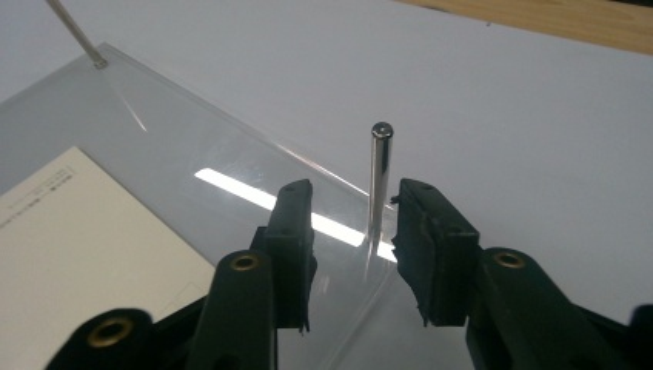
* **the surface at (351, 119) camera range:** 19.1 centimetres
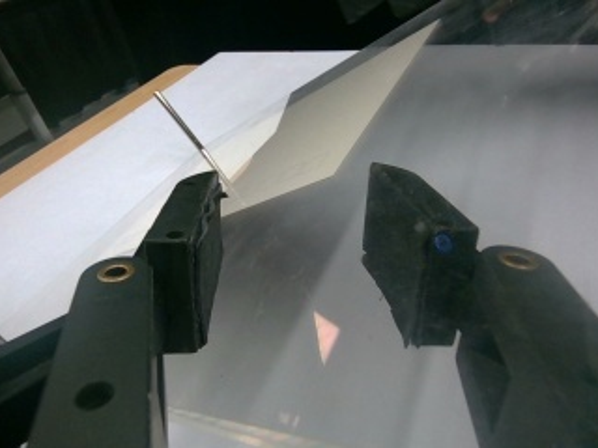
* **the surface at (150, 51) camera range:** 138.6 centimetres
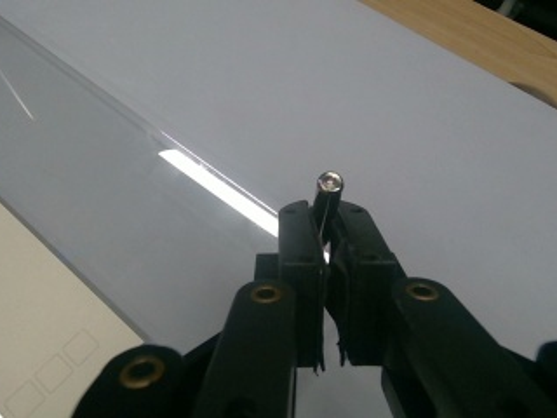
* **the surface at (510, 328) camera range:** 14.5 centimetres
